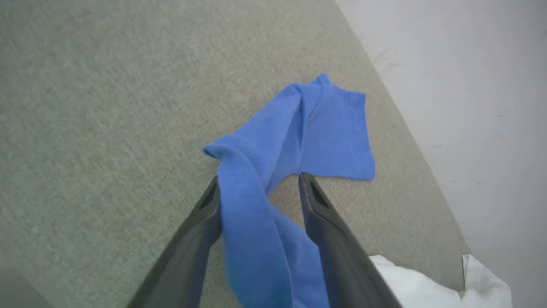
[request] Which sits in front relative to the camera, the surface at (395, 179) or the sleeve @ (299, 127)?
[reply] the sleeve @ (299, 127)
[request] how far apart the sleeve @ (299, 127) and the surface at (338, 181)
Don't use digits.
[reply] seven centimetres
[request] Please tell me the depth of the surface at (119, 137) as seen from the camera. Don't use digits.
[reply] thirteen centimetres
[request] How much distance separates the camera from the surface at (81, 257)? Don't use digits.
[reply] eleven centimetres
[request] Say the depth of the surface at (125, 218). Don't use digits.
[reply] twelve centimetres
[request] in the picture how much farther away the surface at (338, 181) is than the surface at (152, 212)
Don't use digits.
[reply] eight centimetres
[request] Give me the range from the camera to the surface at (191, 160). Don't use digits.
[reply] fifteen centimetres
